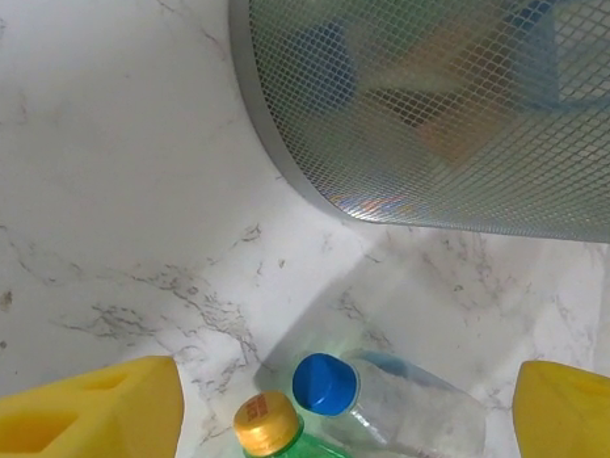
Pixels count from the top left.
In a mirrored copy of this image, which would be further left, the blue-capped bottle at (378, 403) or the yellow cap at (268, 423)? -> The blue-capped bottle
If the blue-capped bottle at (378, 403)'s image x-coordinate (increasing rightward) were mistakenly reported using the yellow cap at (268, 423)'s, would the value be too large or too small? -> Too small
